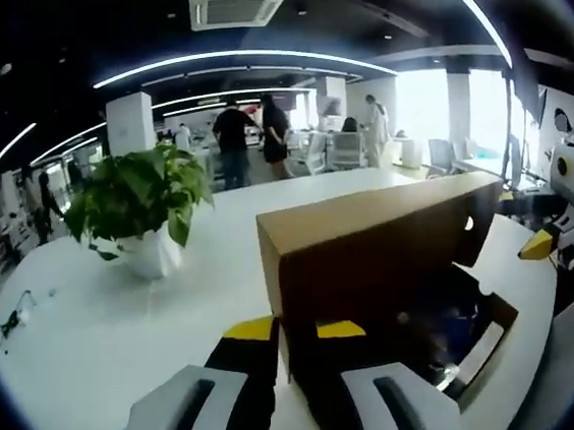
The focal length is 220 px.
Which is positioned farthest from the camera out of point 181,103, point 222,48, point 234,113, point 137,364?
point 181,103

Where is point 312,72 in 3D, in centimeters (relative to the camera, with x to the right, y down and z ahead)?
(69.9, -407.3, 513.6)

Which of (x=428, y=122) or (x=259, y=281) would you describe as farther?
(x=428, y=122)

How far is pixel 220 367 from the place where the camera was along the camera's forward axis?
0.200 ft

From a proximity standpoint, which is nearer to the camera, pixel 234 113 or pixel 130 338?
pixel 130 338

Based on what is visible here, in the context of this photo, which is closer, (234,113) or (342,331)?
(342,331)

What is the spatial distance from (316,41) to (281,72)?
1.839 metres

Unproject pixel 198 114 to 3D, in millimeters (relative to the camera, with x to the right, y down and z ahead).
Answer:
(-2608, -2971, 5469)

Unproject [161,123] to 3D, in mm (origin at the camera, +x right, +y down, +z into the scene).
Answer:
(-3697, -2696, 5112)

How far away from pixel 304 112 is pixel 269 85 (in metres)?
1.667

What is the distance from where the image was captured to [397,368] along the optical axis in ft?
0.169

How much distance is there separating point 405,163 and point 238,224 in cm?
486.0

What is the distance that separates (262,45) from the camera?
3324mm

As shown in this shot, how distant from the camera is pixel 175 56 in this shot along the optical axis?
2.752 m

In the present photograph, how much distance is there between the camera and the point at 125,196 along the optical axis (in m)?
0.304

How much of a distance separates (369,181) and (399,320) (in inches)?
34.24

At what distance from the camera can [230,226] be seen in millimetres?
660

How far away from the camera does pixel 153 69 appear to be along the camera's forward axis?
310.1 centimetres

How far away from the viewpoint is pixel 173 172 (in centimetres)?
43.1

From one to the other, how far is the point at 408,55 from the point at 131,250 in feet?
17.648

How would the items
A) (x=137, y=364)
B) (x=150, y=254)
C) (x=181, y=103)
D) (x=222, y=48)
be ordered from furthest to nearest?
(x=181, y=103)
(x=222, y=48)
(x=150, y=254)
(x=137, y=364)

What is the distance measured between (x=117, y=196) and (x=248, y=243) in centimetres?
35.0

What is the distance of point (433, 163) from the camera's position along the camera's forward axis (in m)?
2.294
